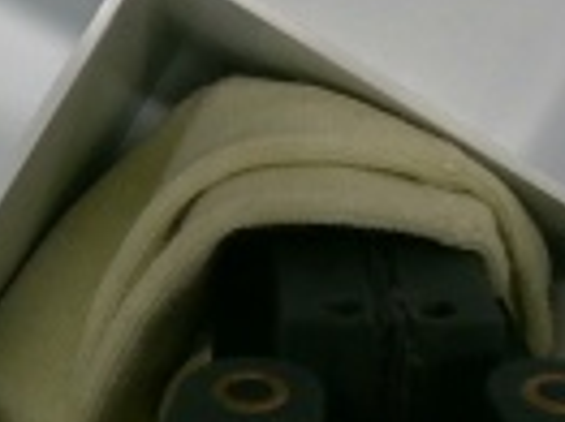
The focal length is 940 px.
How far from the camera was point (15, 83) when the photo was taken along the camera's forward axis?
135 mm

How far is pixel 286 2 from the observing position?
0.14 metres

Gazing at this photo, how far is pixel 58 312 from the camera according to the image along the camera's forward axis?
0.309ft

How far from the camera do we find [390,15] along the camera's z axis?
0.14m

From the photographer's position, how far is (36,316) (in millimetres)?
94

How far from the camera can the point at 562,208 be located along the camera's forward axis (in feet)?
0.28
